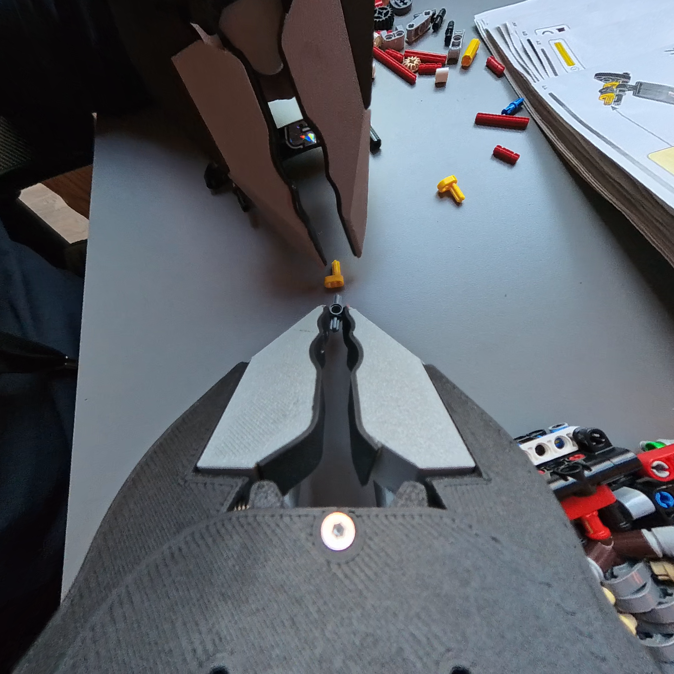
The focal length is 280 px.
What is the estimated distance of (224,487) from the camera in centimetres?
6.0

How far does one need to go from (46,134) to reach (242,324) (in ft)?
0.876

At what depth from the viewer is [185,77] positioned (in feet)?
0.363

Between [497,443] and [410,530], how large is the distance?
0.112 feet

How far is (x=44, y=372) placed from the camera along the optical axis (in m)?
0.190

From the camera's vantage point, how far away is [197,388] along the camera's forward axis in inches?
6.46

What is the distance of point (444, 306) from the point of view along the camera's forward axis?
155 millimetres

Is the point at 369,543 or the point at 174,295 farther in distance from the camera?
the point at 174,295

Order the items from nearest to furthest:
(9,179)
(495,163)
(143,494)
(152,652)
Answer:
(152,652)
(143,494)
(495,163)
(9,179)

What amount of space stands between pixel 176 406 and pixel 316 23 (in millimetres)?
187

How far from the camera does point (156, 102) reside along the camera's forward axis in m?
0.240

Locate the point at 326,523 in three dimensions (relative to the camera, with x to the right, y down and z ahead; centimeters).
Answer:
(-0.2, 3.4, 5.1)

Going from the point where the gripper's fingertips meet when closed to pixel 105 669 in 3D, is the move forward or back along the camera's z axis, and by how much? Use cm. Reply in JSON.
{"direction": "back", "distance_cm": 11.6}

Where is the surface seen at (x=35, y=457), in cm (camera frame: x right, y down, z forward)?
(-19.1, 7.6, 17.9)

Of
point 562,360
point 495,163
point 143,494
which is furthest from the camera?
point 495,163

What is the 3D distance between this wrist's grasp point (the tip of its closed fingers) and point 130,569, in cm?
12.3

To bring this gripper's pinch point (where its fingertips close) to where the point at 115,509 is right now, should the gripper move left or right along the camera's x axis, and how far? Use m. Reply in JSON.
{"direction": "left", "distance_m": 0.044}

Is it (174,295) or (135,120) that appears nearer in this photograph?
(174,295)

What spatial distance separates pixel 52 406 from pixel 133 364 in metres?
0.075

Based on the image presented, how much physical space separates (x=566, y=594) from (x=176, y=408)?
17.5cm

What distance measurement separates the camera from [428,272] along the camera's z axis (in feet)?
0.532

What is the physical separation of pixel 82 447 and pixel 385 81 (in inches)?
12.42

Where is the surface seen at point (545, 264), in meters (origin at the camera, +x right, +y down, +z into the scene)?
(0.113, -0.039, 0.153)

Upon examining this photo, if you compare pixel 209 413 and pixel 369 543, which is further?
pixel 209 413

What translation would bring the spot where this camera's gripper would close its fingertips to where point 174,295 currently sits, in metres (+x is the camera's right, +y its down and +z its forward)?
(-0.106, -0.013, 0.032)

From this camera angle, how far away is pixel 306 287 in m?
0.172

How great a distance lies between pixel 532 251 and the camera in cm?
15.6
